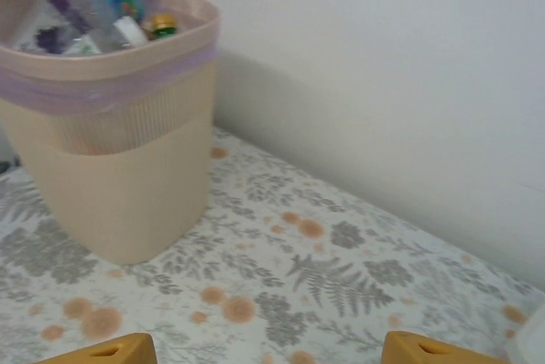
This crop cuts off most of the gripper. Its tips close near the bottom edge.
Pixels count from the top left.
what sideways move puts the gripper in line with the bin at (x=107, y=130)? (in m) Just the number. Use signs: + is right. -0.160
Can you tell me how I should move the hand, sideways, vertically and forward or back, to get to the white cap at (x=125, y=25)? (in m) Just the number. Use signs: + is right and down and forward. -0.154, -0.089, 0.373
Measured only along the gripper's pointing direction, how far away from the fingertips is the bin at (x=107, y=130)? (in m) Just the number. 0.293
